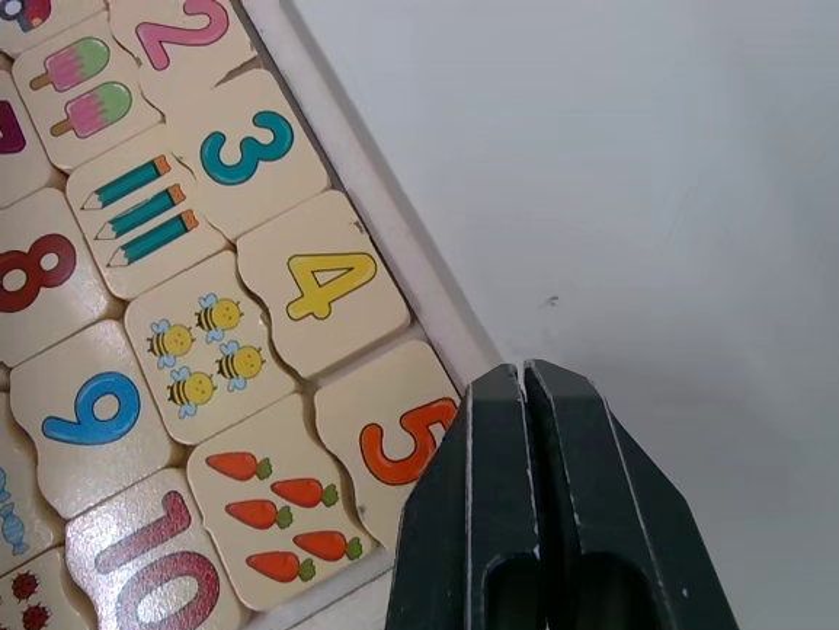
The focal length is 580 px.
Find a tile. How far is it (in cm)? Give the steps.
Position in the image: (143, 560)
Endpoints: (93, 605), (214, 550)
Size in the image = sqrt((214 - 93)**2 + (605 - 550)**2) = 133 px
Actual size ~ 2.6 cm
Distance from the camera = focal length * actual size / size in the image = 580 * 2.6 / 133 = 11.3 cm
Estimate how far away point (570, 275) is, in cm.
12.1
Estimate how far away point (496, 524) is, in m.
0.062
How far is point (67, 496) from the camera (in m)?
0.119
